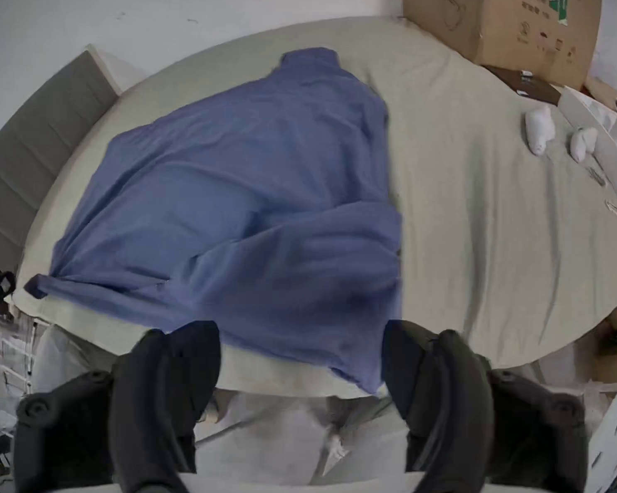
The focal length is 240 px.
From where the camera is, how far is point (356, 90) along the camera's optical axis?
32.2 centimetres

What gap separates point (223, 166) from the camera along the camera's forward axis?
302mm

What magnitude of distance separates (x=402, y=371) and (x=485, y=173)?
0.27 metres

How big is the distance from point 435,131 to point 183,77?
0.80m

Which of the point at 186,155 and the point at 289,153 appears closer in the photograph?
the point at 289,153

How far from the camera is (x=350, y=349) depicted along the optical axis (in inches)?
6.73

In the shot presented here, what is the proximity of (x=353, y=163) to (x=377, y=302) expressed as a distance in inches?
6.34

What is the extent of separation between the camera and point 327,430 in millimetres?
477

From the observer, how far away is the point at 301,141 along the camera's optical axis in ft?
0.98

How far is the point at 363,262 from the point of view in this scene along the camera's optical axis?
0.637 feet

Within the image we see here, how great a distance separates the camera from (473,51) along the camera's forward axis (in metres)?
0.36

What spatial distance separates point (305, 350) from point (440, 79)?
0.51m

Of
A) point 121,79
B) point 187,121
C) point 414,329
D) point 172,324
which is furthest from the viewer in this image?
point 121,79

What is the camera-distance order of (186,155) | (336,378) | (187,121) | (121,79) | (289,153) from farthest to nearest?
(121,79) → (187,121) → (186,155) → (289,153) → (336,378)

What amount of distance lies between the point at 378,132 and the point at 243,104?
26.0 centimetres

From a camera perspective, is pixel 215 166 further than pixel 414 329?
Yes

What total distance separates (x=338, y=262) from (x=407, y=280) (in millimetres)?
67

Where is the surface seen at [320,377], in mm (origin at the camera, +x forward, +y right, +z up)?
(183, 11, -112)

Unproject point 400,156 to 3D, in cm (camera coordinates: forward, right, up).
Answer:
(26.3, 11.5, 10.9)

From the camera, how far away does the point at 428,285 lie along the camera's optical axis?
19.7cm

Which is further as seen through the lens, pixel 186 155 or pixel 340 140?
pixel 186 155

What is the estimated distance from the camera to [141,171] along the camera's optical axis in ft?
1.11

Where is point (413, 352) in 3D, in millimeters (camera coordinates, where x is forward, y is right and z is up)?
(85, 42, -44)
